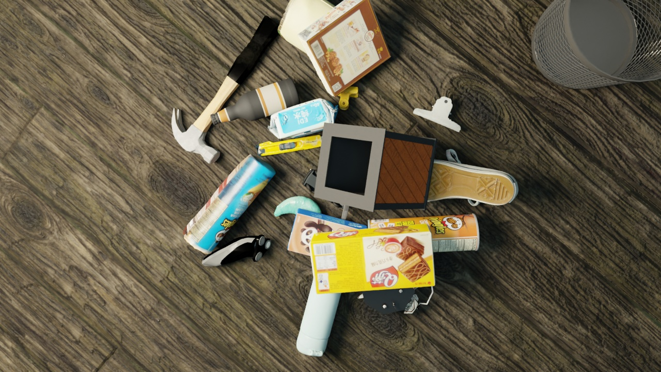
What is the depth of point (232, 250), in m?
1.000
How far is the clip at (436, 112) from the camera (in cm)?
97.8
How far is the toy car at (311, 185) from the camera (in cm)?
100.1
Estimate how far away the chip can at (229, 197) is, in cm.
100.7
